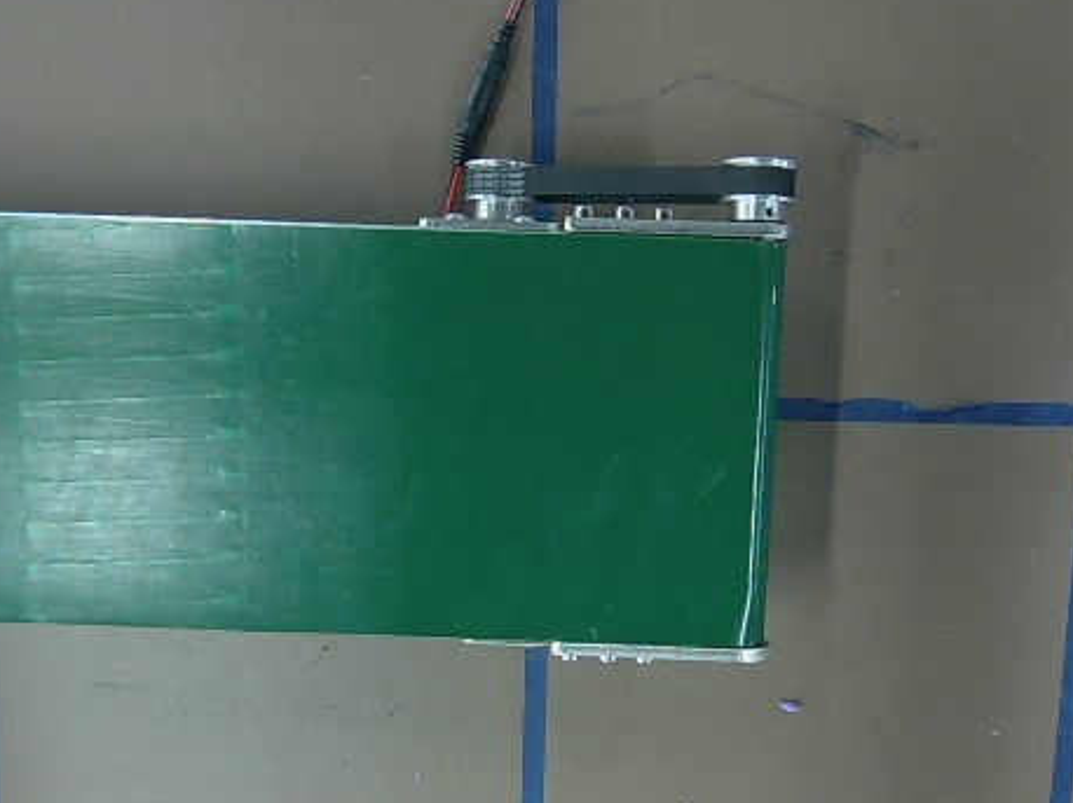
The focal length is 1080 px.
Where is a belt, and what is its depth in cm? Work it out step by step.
Location: (319, 415)
Edges: (313, 631), (317, 223)
Apparent size = sqrt((317 - 313)^2 + (631 - 223)^2) = 408 px
Real size ≈ 14.7 cm
Distance = focal length * real size / apparent size = 1080 * 14.7 / 408 = 38.9 cm
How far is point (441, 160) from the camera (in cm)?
44.4
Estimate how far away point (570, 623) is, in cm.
39.9
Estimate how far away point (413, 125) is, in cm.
44.1
